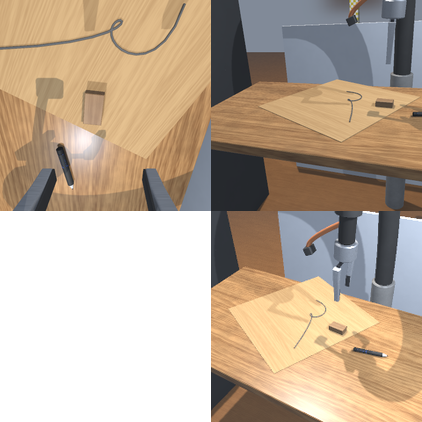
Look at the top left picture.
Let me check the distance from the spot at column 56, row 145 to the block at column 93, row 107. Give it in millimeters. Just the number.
111
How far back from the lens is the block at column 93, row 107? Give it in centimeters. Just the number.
24.2
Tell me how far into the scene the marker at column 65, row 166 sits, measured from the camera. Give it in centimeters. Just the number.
29.5
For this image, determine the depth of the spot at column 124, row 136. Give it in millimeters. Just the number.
282
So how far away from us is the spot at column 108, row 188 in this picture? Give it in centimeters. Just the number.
33.2
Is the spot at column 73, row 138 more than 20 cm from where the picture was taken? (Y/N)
Y.
